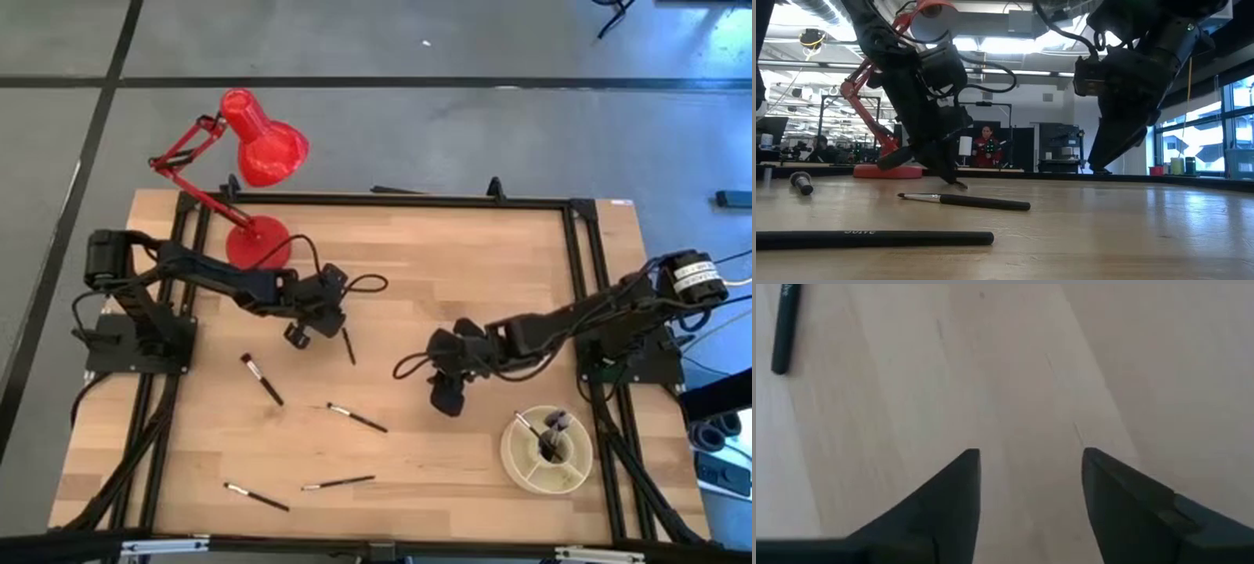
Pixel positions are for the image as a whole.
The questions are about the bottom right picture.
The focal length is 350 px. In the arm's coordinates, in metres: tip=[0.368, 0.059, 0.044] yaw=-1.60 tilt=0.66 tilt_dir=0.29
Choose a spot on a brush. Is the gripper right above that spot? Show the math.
Brush: at (788, 295)
Spot straight below the gripper: (1049, 478)
Error right in the image ≈ -0.132 m
Error up in the image ≈ 0.094 m
Image right, in the arm's axes = (cos(yaw), sin(yaw)) = (cos(-1.60), sin(-1.60)) = (-0.029, -1.000)
Image up, in the arm's axes = (-sin(yaw), cos(yaw)) = (1.000, -0.029)
Move = error right × image right + error up × image up = -0.132 × (-0.029, -1.000) + 0.094 × (1.000, -0.029) = (0.098, 0.129) m
Goal = tip + move = (0.368, 0.059) + (0.098, 0.129) = (0.466, 0.188) m
Length of the move = √(0.098² + 0.129²) = 0.162 m
Lined up (within 0.02 m)? 0.162 ≥ 0.02, so no
